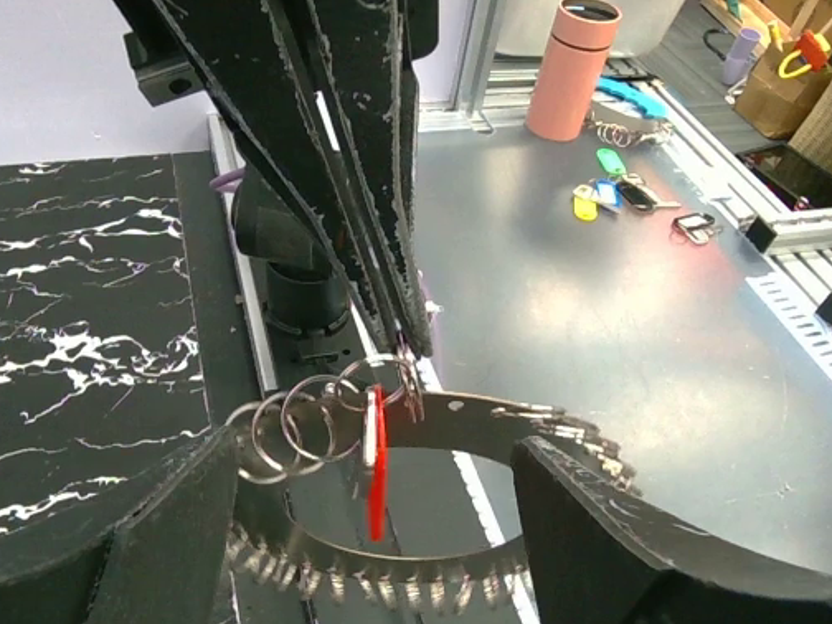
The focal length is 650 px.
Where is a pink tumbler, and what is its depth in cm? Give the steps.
Pixel: (585, 23)
Opposite edges: (543, 59), (597, 78)
Apparent size = √((597 - 543)² + (78 - 59)²) = 57 px
Physical size ≈ 6.1 cm
Depth = focal length × physical size / apparent size = 650 × 6.1 / 57 = 69.6 cm
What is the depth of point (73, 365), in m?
0.470
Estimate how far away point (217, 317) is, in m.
0.515
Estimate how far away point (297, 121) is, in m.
0.120
